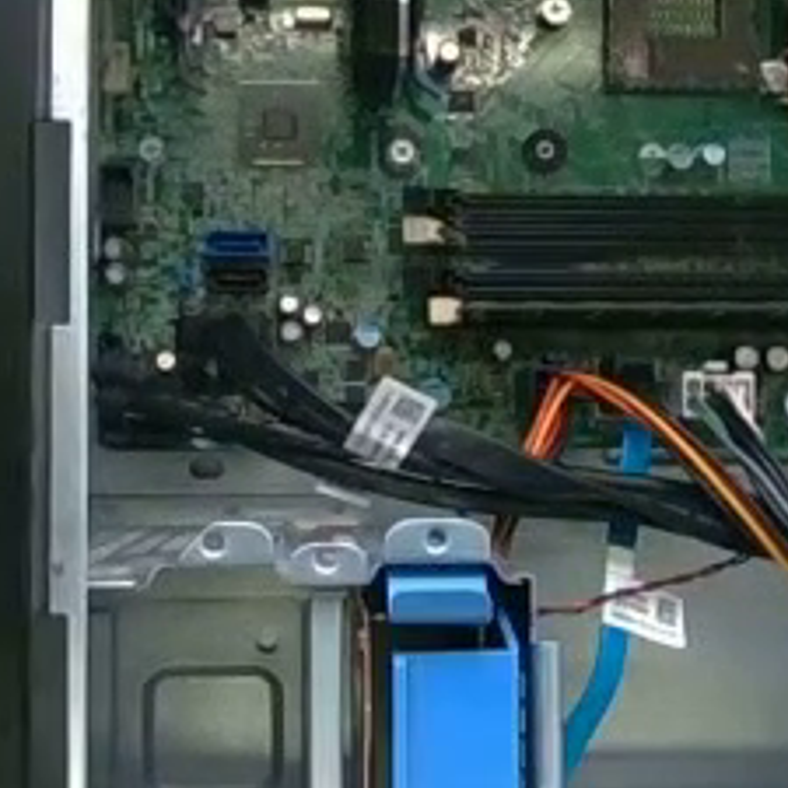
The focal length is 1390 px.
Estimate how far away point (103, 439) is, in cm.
35.3
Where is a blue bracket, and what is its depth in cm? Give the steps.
Location: (457, 695)
Edge pixels: (393, 693), (522, 689)
Size in pixels = √((522 - 393)² + (693 - 689)²) = 129 px
True size ≈ 2.1 cm
Depth = focal length × true size / size in pixels = 1390 × 2.1 / 129 = 22.6 cm
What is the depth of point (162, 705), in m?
0.37
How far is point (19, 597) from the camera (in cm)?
20.6
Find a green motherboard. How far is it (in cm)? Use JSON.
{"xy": [576, 180], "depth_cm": 37.5}
